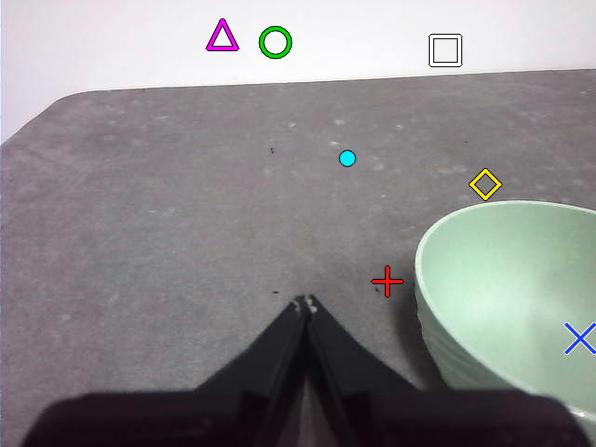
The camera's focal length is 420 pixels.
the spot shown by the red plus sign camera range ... 314 millimeters
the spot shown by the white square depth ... 754 millimeters
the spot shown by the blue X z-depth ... 250 millimeters
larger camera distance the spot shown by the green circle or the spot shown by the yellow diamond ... the spot shown by the green circle
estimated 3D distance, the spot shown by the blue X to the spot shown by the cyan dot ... 304 millimeters
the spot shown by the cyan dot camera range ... 492 millimeters
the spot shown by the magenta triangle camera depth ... 711 millimeters
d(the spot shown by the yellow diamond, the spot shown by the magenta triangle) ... 509 millimeters
